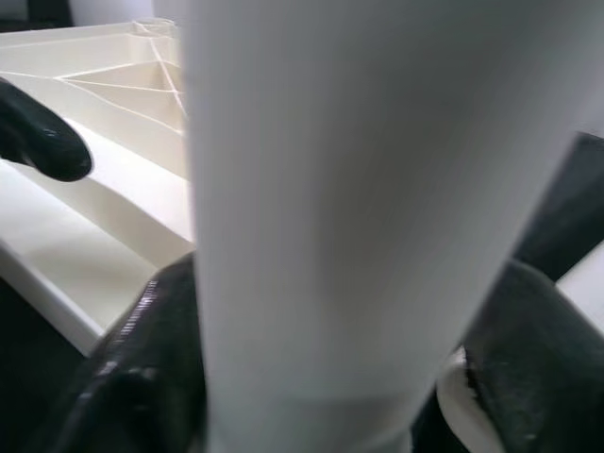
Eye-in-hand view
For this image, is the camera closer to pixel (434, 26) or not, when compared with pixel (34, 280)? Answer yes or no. yes
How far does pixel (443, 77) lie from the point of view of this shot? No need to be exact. around 0.04 m
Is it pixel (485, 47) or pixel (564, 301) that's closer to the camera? pixel (485, 47)
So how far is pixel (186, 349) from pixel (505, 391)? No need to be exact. around 0.05 m
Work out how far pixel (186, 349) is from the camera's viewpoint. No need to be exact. around 0.06 m
